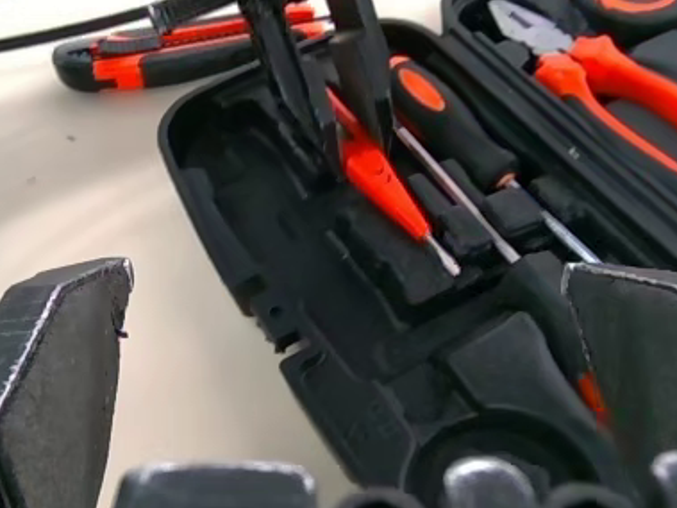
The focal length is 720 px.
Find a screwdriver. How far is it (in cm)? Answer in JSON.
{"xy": [431, 108], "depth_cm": 30.0}
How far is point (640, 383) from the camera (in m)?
0.084
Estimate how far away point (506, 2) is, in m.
0.341
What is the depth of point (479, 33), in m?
0.321
